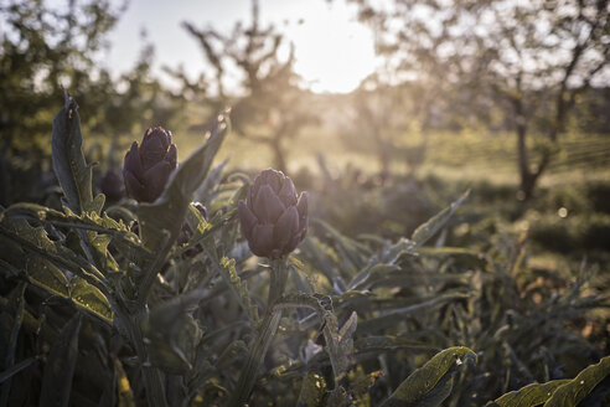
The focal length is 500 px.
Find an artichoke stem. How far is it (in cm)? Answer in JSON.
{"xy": [277, 279], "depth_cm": 59.3}
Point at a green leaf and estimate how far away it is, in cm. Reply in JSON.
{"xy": [179, 191], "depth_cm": 47.2}
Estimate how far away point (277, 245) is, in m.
0.568
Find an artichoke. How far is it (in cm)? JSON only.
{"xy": [273, 215], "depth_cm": 57.5}
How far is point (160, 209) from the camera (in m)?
0.481
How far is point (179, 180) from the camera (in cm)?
46.6
